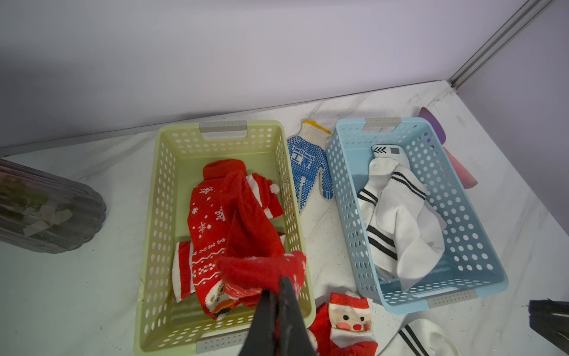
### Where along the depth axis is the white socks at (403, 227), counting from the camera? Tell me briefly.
Close to 32.8 centimeters.

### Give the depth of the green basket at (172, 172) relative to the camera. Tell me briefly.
35.4 centimeters, roughly.

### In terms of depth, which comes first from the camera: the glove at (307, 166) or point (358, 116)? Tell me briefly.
Pretty sure it's the glove at (307, 166).

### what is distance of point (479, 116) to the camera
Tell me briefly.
60.2 centimeters from the camera.

